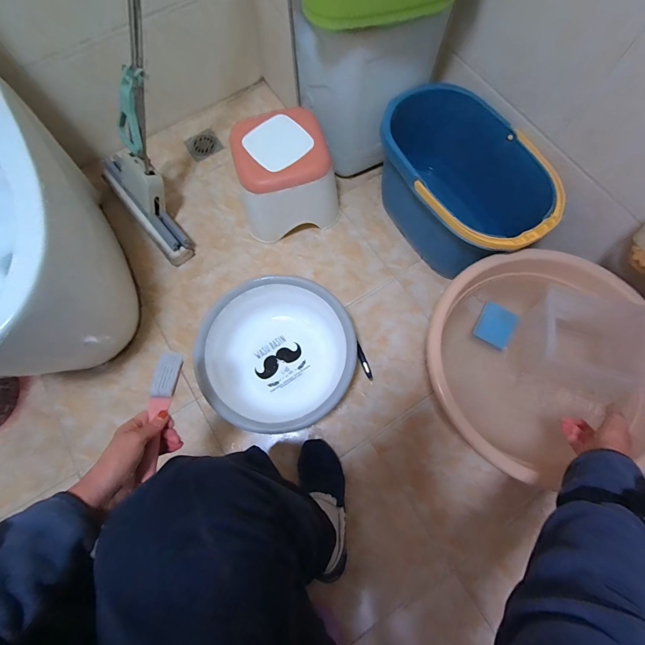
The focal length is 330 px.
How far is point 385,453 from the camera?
0.76 meters

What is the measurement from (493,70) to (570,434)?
75.6 centimetres

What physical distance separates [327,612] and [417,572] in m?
0.20

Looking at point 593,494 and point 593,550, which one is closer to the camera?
point 593,550

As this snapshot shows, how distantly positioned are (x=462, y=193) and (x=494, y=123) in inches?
6.98

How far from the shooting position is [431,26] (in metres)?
0.64

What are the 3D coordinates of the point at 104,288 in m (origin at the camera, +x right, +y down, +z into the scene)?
(-0.487, -0.077, 0.739)

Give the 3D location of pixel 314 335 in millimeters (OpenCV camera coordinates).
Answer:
(-19, 33, 822)

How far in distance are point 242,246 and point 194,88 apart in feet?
1.77

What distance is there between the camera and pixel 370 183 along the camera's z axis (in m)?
0.97

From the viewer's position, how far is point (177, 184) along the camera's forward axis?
985mm

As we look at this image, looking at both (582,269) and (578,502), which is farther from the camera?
(582,269)

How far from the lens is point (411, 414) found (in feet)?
2.55

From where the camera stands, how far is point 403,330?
2.759 ft

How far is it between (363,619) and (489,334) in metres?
0.63

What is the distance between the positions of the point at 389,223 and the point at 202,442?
740 millimetres

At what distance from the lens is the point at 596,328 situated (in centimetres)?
65.4

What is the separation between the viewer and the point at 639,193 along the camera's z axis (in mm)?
607

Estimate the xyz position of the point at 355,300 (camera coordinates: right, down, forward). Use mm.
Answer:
(86, -56, 860)

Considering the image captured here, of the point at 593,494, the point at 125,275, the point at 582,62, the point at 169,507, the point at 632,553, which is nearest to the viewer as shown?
the point at 169,507

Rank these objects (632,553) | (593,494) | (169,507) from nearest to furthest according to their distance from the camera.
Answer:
(169,507), (632,553), (593,494)

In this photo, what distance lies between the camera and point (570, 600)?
0.974 feet
